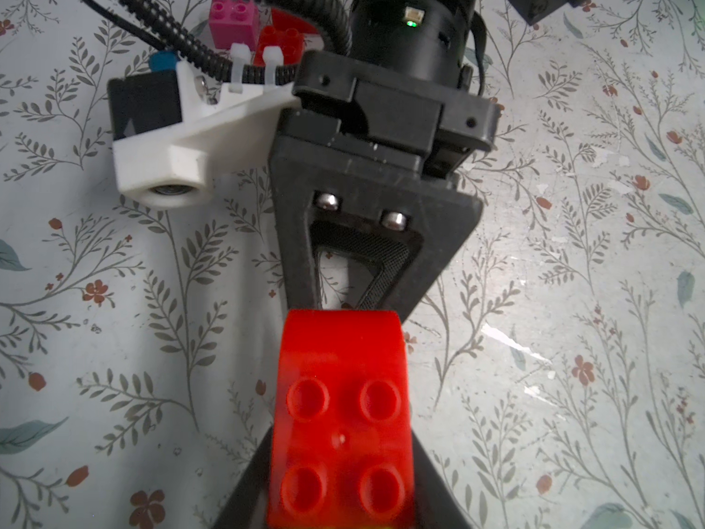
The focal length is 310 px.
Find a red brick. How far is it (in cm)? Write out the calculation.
Position in the image: (340, 418)
Endpoints: (275, 420), (410, 422)
Size in the image = sqrt((410 - 275)^2 + (422 - 420)^2) = 135 px
Real size ≈ 3.1 cm
Depth = focal length * real size / size in the image = 310 * 3.1 / 135 = 7.1 cm
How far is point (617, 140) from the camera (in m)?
0.235
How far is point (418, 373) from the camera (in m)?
0.172
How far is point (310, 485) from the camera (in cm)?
6.7
